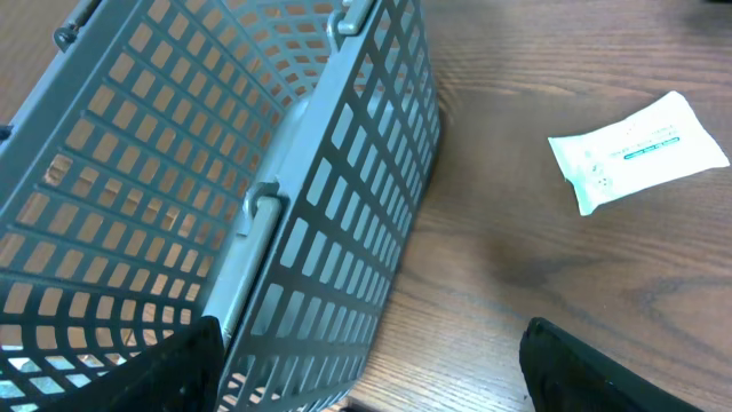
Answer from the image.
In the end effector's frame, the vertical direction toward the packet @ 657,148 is down.
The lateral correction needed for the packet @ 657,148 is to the right.
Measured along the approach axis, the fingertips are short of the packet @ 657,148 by 11.2 inches.
